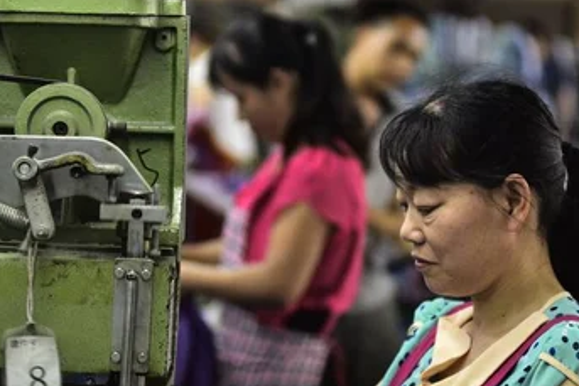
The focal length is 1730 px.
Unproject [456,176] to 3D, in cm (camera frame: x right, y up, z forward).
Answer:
(20, 2, 203)

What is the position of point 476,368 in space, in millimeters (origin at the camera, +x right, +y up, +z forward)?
(224, -210, 2059)

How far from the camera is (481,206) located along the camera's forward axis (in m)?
2.03

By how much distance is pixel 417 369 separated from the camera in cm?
221

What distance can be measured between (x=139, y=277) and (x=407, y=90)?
20.8 feet

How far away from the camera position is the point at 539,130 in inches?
81.9

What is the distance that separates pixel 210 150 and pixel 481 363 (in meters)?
5.12

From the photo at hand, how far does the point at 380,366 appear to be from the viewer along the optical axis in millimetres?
4448

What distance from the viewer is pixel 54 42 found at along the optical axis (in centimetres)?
204

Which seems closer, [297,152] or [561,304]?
[561,304]

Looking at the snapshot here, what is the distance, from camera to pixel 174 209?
205 centimetres

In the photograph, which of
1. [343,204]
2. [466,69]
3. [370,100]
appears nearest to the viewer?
[466,69]

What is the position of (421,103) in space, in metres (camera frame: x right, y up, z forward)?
(0.16, 0.11, 2.13)

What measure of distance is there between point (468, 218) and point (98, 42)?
1.58ft

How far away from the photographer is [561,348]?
6.47 feet

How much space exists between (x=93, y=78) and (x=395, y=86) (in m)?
4.16

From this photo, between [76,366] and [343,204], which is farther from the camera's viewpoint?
[343,204]

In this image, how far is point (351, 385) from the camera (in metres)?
4.34

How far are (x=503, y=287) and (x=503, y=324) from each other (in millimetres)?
46

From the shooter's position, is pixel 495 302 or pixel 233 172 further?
pixel 233 172

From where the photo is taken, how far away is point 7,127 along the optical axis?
204cm

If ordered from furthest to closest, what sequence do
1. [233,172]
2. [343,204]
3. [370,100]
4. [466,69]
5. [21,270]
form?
[233,172] → [370,100] → [343,204] → [466,69] → [21,270]

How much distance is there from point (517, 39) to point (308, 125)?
7489mm
